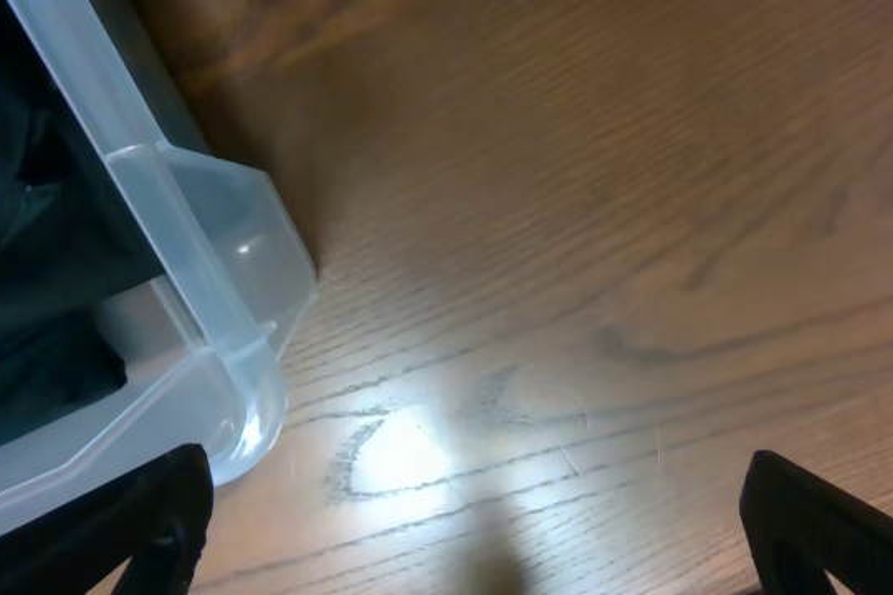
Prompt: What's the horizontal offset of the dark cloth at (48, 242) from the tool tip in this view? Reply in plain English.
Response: Compared with the fingertips, the dark cloth at (48, 242) sits off to the side by 15.8 cm left.

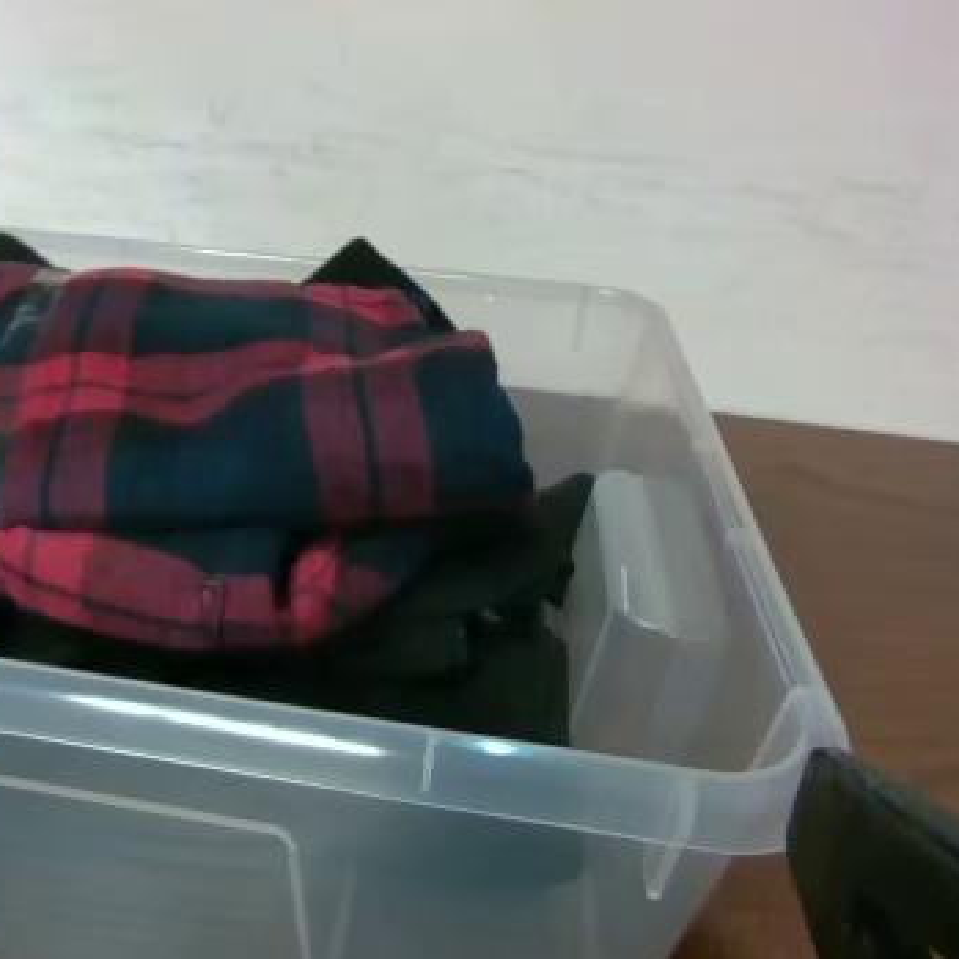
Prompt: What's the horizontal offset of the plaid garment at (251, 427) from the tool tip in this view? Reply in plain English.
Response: Compared with the fingertips, the plaid garment sits off to the side by 2.5 cm left.

